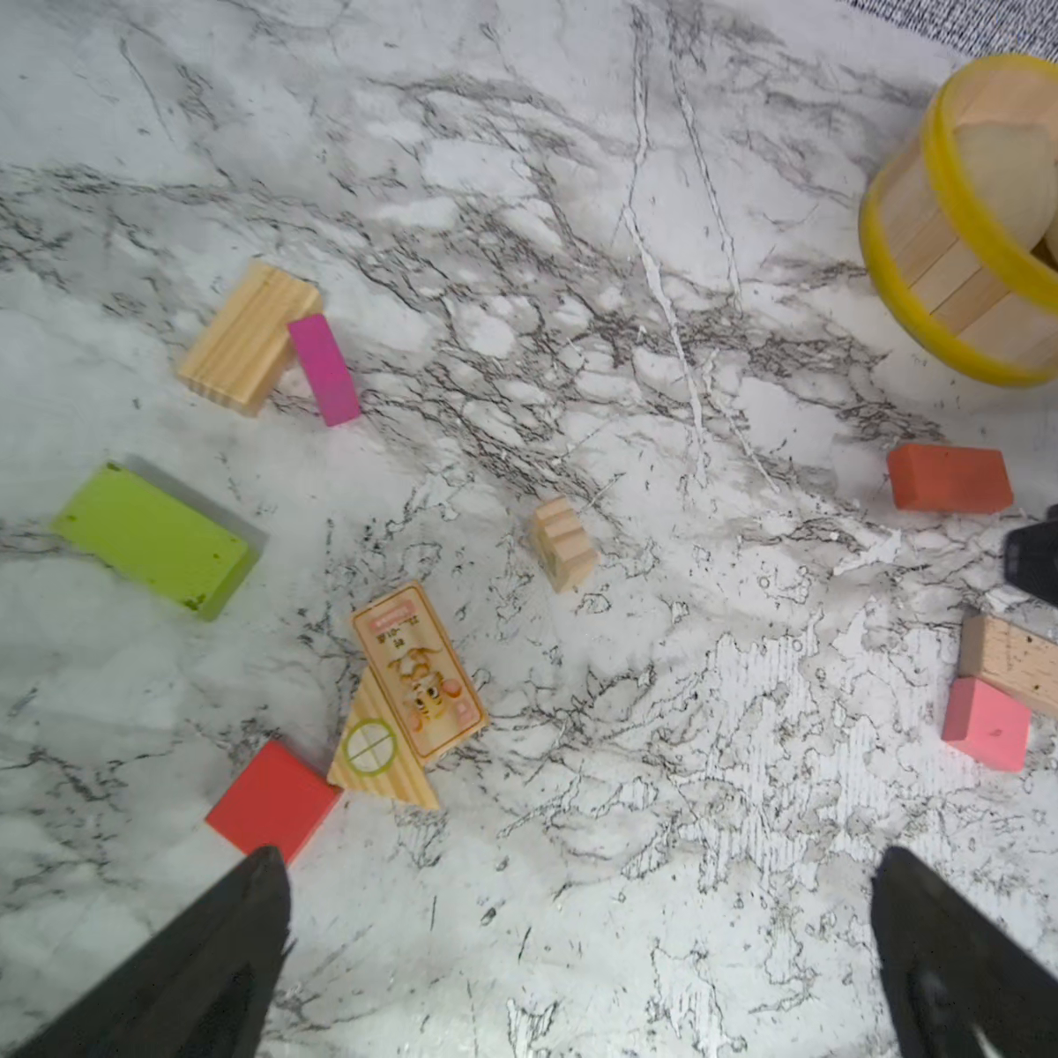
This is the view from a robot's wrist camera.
Of the red cube at (272, 812) and the small ridged tan block at (563, 543), how many sit further right in the photo than the small ridged tan block at (563, 543): none or one? Answer: none
Mirror the photo across its vertical centre line. From the printed slab at (418, 673), which way is the lime green slab at (153, 540) now, right or left? Answer: right
In standard image coordinates, where y grows downward, which of the lime green slab at (153, 540) or the red cube at (272, 812) has the smaller y value? Answer: the lime green slab
Reading the objects left to right like words in a sentence, does the tan triangle come after or before the small ridged tan block at (563, 543)? Answer: before
Quick one: tapping the lime green slab at (153, 540) to move it farther from the tan triangle. right or left side, as seen in the image? Answer: right
